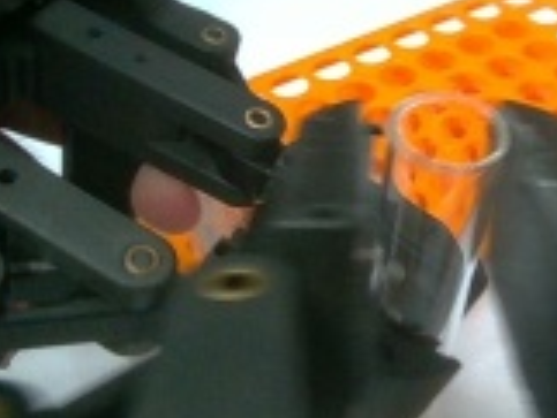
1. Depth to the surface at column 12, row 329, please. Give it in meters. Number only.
0.11
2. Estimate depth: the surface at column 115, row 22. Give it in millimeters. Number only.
156
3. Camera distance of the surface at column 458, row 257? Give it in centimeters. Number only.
9
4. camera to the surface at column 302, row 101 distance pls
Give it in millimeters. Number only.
335
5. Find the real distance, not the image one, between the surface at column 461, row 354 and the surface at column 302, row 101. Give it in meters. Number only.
0.13
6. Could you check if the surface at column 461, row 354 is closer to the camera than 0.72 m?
Yes.
